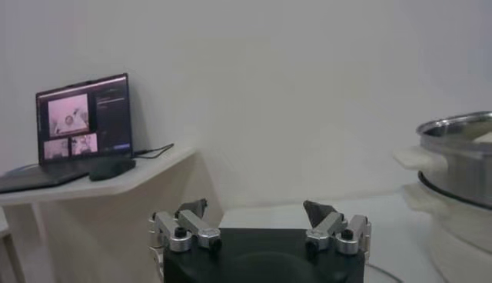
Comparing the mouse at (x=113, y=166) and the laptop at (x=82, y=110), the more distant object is the laptop.
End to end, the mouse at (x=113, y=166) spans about 97 millimetres.
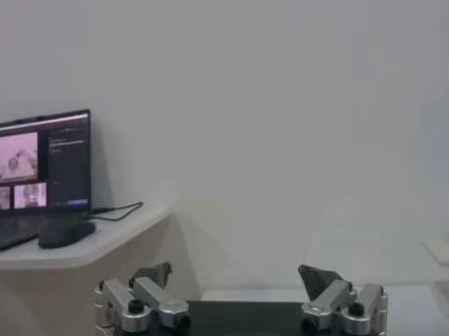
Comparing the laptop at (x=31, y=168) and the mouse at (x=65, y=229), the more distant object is the laptop.
